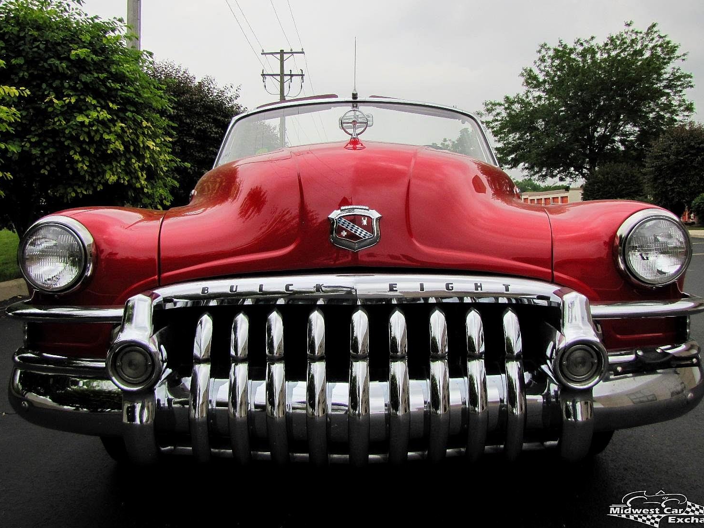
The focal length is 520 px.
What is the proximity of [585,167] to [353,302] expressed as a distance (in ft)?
101

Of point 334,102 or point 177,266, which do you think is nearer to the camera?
point 177,266

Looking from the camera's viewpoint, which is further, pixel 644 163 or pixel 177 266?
pixel 644 163

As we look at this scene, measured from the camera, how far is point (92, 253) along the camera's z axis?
1.59 metres

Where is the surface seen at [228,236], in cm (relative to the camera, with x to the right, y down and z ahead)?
(-38, -8, 162)

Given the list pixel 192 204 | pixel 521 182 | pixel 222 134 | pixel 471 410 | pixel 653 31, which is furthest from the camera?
pixel 521 182

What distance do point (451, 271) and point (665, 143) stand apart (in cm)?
2589

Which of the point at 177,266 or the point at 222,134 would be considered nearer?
the point at 177,266

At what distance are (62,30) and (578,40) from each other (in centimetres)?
2755

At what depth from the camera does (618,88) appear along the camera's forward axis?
26184 mm

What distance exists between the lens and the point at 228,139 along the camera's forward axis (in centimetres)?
293

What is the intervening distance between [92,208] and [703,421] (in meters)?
2.84

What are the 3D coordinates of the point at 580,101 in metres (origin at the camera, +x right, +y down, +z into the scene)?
(11.97, -8.49, 27.04)

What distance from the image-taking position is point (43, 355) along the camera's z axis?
5.39ft

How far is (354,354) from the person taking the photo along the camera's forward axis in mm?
1371

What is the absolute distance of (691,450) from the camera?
2198mm

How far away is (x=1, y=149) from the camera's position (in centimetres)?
590

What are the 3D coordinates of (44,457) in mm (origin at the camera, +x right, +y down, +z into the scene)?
(-1310, 824, 2254)

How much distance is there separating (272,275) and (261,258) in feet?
0.20

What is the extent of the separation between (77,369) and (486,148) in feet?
7.54

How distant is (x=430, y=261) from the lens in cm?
158

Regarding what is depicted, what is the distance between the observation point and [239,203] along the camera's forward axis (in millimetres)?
1777

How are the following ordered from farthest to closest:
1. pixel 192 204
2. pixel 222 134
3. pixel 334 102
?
pixel 222 134, pixel 334 102, pixel 192 204
